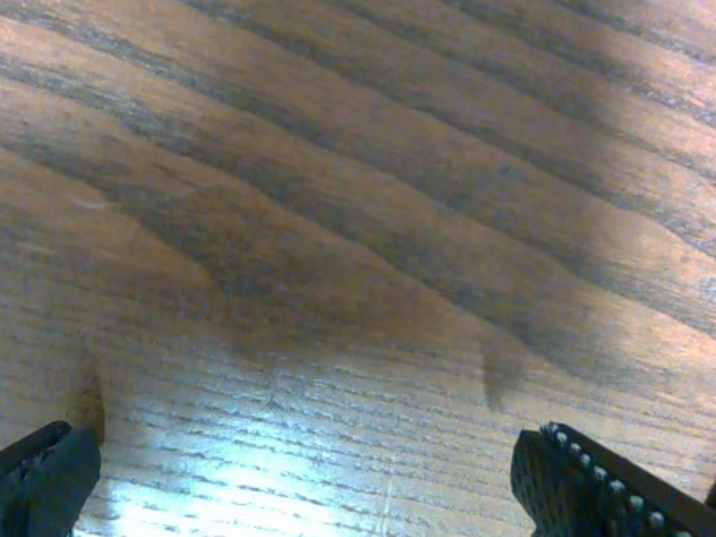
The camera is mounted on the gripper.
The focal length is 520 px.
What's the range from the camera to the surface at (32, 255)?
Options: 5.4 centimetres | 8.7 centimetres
8.7 centimetres
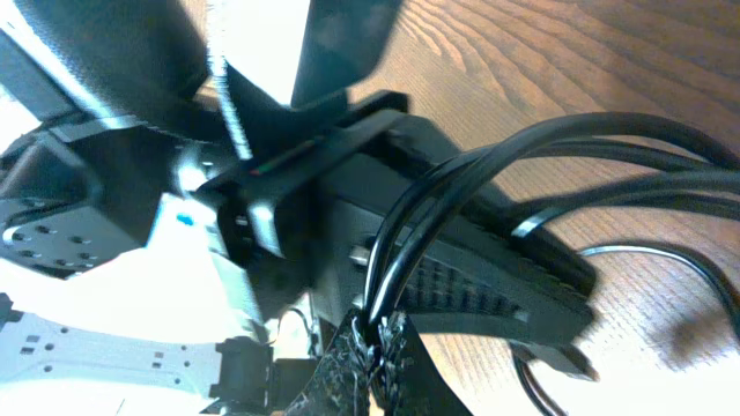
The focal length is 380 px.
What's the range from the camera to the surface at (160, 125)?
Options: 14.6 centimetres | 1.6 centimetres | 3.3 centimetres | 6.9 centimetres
14.6 centimetres
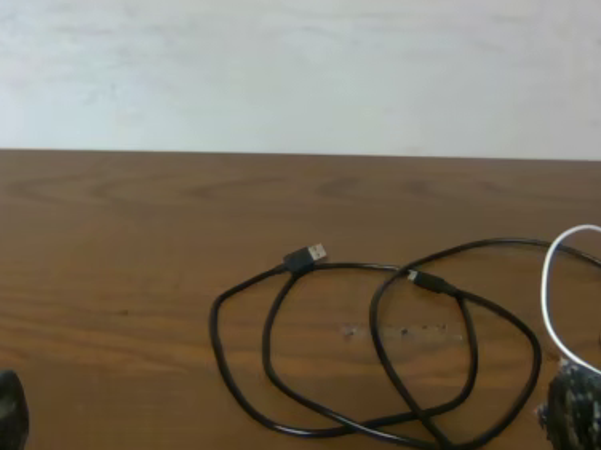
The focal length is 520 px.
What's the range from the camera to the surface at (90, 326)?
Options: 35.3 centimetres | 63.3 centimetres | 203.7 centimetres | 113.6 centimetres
35.3 centimetres
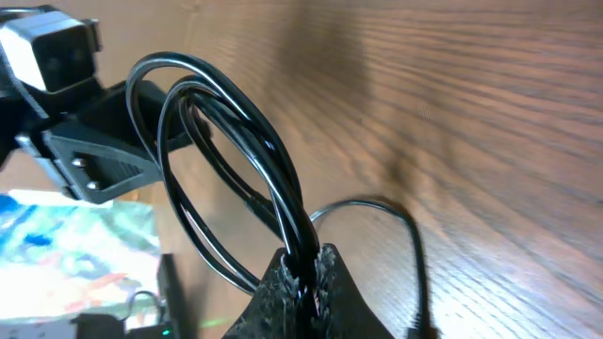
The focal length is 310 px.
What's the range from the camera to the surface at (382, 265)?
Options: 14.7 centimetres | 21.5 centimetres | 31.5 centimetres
21.5 centimetres
